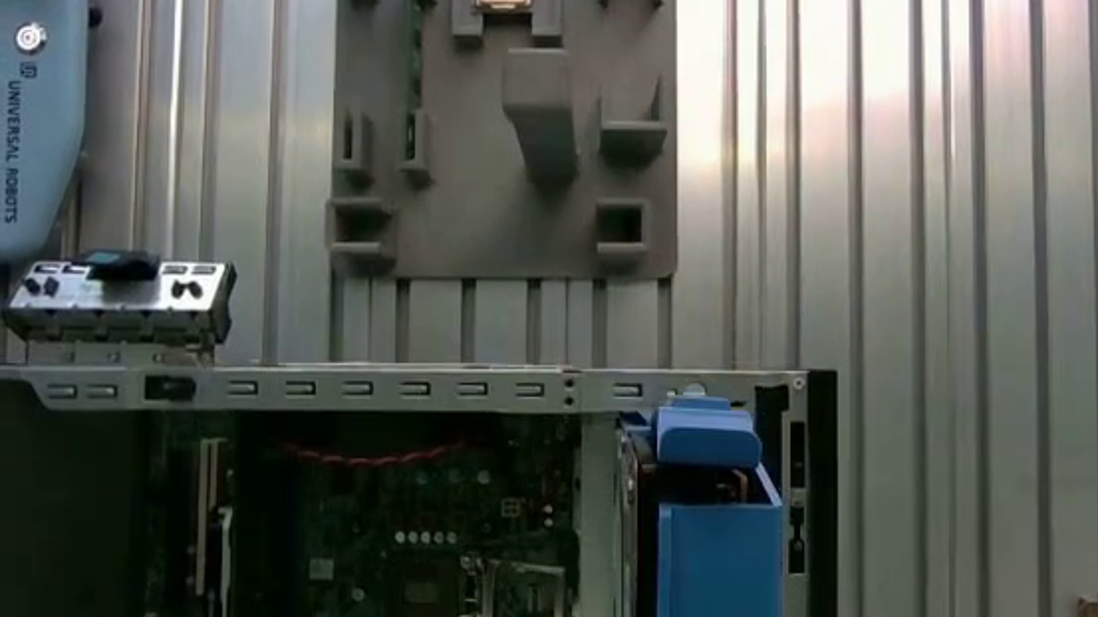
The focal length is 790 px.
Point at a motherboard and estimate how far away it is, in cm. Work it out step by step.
Location: (364, 574)
Edges: (145, 611), (572, 611)
Span in pixels = 572 − 145 = 427 px
True span ≈ 24.2 cm
Depth = focal length × true span ÷ span in pixels = 790 × 24.2 ÷ 427 = 44.8 cm
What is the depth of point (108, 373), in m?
0.296
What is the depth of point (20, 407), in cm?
33.3
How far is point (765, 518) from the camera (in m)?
0.128
